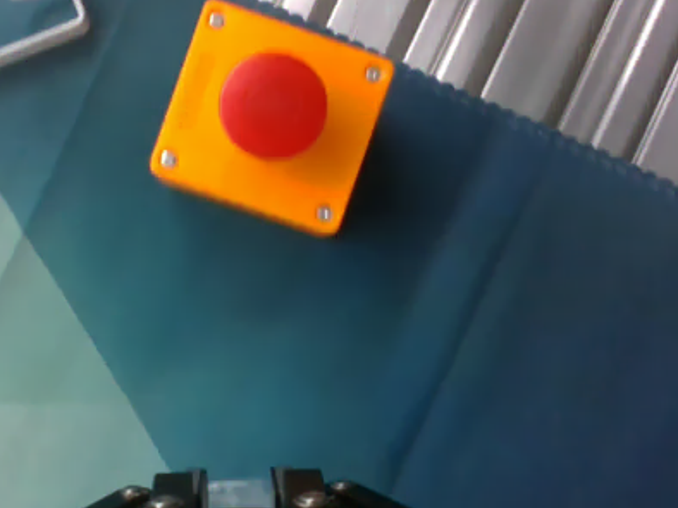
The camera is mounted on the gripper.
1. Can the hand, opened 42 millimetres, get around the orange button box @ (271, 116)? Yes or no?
No.
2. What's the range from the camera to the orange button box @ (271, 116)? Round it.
It's about 0.28 metres away.
